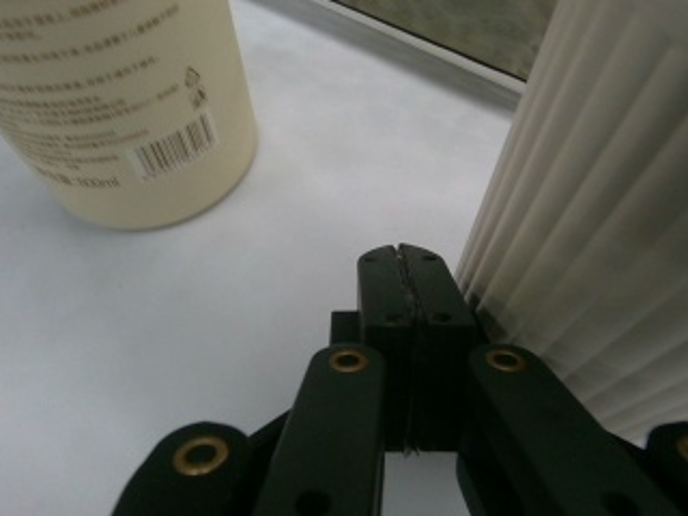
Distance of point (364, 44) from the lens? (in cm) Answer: 21.7 cm
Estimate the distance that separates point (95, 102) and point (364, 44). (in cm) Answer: 13.8 cm
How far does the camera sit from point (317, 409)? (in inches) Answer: 2.4 in
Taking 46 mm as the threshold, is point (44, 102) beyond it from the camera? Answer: yes
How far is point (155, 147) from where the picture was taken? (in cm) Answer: 13.4 cm
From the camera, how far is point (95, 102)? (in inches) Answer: 4.6 in
